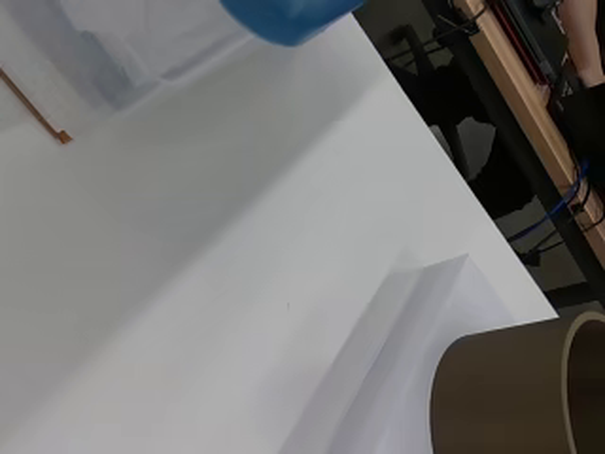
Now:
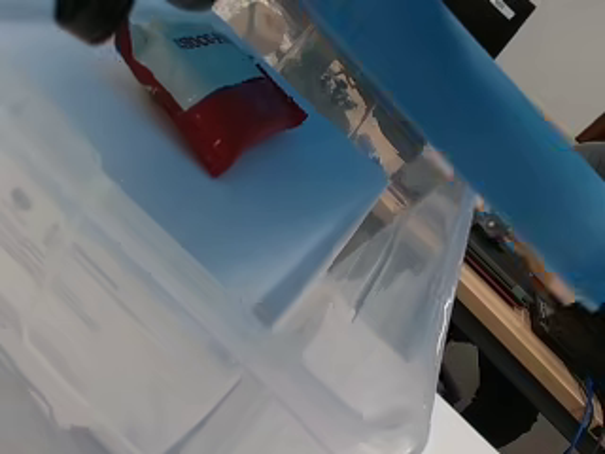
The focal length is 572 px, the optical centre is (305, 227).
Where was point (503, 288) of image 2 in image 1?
[531, 60]
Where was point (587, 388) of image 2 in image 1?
[580, 170]
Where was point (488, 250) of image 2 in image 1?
[528, 18]
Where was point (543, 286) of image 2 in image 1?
[575, 68]
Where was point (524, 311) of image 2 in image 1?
[546, 88]
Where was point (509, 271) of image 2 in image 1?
[543, 45]
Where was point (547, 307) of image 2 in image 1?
[569, 88]
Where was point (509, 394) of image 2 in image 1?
[511, 172]
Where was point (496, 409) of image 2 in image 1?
[494, 184]
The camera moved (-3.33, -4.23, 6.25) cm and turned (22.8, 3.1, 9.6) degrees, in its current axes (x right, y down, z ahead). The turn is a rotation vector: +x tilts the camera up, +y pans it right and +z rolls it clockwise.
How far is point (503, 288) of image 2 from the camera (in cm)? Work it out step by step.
Same point in image 1: (531, 60)
Lens distortion: small
Without the rotation = (531, 60) rotated by (-22.8, -3.1, -9.6) degrees = (476, 262)
Parallax in x = 476 - 503 = -27 px
Pixels from centre = 476 - 305 = 171 px
Depth = (focal length * move right - pixels from centre * move ahead) / parallax = (572 * (-3.33) - 171 * 6.25) / (-27) = (-1904.76 - 1068.75) / (-27) = -2973.51 / (-27) = 110.1 cm
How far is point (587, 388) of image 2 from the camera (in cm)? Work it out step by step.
Same point in image 1: (580, 170)
Lens distortion: small
Without the rotation = (580, 170) rotated by (-22.8, -3.1, -9.6) degrees = (555, 357)
Parallax in x = 555 - 587 = -32 px
Pixels from centre = 555 - 305 = 250 px
Depth = (focal length * move right - pixels from centre * move ahead) / parallax = (572 * (-3.33) - 250 * 6.25) / (-32) = (-1904.76 - 1562.5) / (-32) = -3467.26 / (-32) = 108.4 cm
